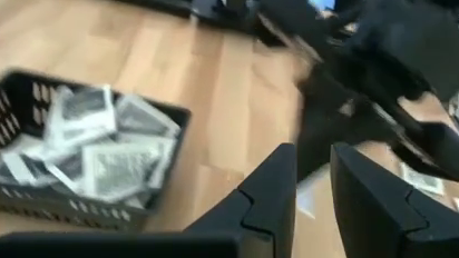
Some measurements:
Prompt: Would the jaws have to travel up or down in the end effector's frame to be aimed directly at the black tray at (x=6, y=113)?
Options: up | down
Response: down

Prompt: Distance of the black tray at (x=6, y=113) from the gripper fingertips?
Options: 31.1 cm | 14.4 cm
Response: 31.1 cm

